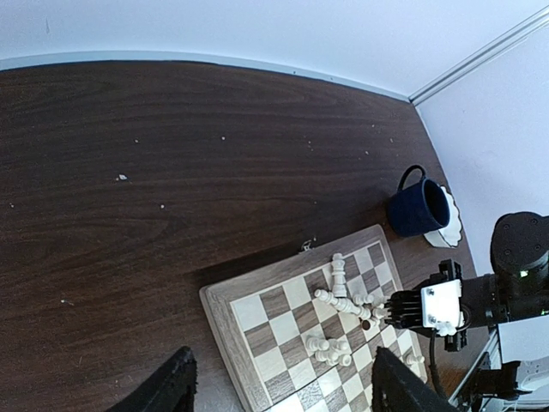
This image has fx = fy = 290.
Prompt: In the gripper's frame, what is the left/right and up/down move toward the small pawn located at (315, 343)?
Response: Right: 35 mm, down: 171 mm.

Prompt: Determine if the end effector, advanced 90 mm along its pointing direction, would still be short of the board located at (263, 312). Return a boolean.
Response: True

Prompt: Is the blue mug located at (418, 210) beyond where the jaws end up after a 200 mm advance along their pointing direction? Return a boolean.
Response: True

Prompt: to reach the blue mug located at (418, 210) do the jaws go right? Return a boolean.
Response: True

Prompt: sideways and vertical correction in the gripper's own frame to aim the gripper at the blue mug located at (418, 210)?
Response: Right: 213 mm, down: 84 mm.

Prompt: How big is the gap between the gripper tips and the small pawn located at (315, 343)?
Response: 234 mm.

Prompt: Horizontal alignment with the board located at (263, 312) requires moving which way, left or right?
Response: Left.

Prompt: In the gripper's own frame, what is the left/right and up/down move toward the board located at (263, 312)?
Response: Left: 22 mm, down: 125 mm.

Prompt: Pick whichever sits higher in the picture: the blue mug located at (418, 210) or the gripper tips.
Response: The blue mug located at (418, 210).

